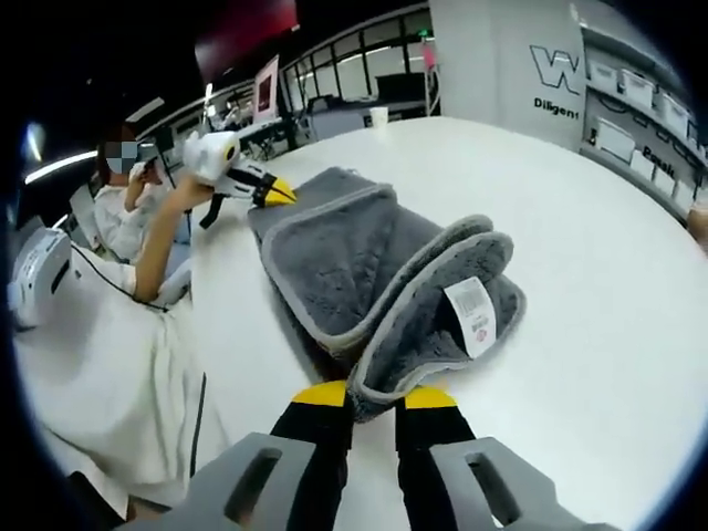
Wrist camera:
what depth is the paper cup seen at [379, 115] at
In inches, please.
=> Approx. 29.0 inches
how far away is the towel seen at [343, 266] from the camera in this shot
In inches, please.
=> Approx. 7.1 inches
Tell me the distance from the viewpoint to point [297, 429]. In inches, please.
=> Approx. 2.5 inches
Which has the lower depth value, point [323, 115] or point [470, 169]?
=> Point [470, 169]
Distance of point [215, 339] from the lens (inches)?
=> Approx. 7.5 inches
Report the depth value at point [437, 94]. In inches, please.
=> Approx. 82.2 inches
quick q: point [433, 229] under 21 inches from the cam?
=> Yes
